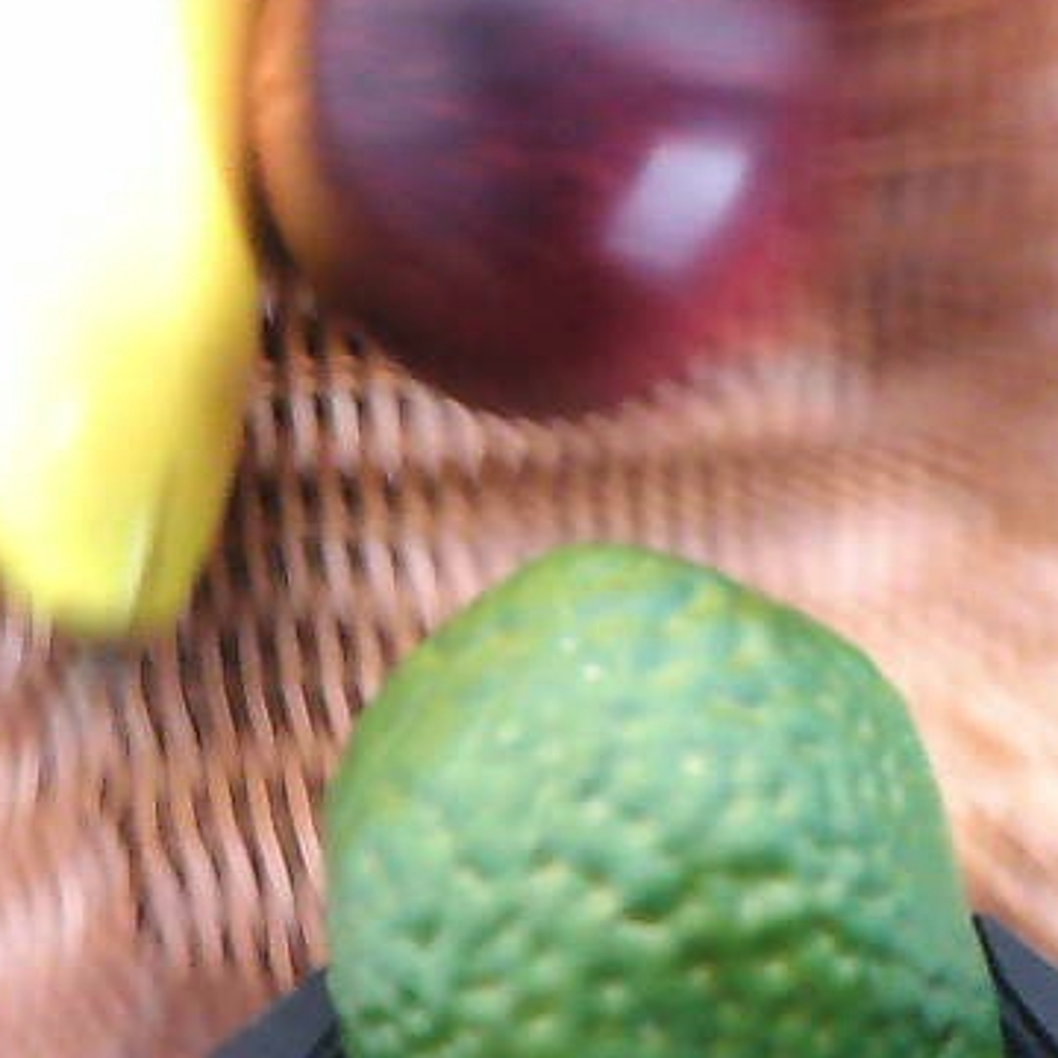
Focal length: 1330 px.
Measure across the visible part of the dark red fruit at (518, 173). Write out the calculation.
Actual size ≈ 6.1 cm
Opposite edges: (263, 173), (803, 173)
Apparent size = 803 − 263 = 540 px
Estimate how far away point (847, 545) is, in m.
0.210
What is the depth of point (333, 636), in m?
0.202
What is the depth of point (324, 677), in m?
0.203
